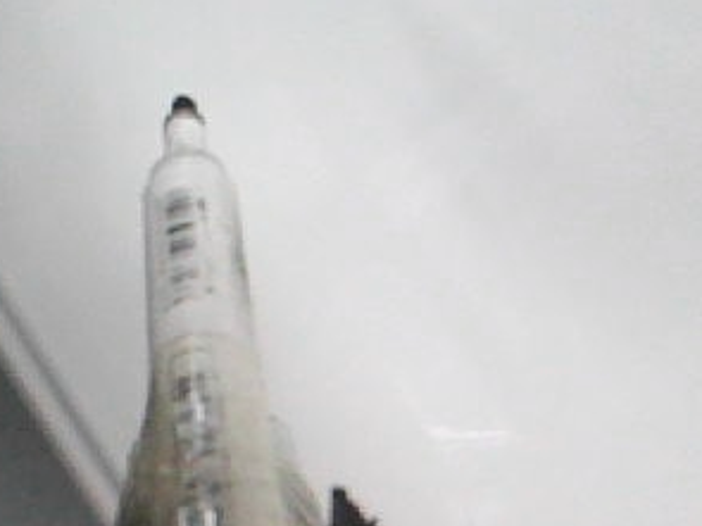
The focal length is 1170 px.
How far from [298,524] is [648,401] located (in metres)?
0.188

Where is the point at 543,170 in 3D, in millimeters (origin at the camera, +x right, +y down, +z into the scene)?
(47, -23, 297)

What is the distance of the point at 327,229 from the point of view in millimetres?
330

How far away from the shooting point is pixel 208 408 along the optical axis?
0.137 metres

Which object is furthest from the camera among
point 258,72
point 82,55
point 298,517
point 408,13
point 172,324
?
point 82,55

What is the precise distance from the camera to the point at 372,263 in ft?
1.068

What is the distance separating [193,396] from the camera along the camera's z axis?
139 millimetres

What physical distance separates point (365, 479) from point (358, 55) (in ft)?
0.392

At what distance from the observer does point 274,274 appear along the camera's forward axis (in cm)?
34.1

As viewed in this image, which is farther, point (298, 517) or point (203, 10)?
point (203, 10)

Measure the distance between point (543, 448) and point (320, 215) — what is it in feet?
0.287

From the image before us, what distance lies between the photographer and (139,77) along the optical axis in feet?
1.154

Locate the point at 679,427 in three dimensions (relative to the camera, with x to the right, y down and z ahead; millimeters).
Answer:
(78, 40, 292)

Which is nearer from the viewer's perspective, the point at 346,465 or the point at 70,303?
the point at 346,465

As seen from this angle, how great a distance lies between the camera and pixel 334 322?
335 millimetres

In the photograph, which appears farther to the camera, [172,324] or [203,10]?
[203,10]

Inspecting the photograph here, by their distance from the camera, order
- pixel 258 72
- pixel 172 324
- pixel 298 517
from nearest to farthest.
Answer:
pixel 298 517 < pixel 172 324 < pixel 258 72

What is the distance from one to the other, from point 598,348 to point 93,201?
165 mm

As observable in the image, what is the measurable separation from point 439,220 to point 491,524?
0.084m

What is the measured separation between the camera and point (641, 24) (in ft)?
0.915

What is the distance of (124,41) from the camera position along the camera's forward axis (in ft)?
1.156

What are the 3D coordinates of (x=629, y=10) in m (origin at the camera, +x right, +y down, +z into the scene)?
(0.063, -0.057, 0.280)
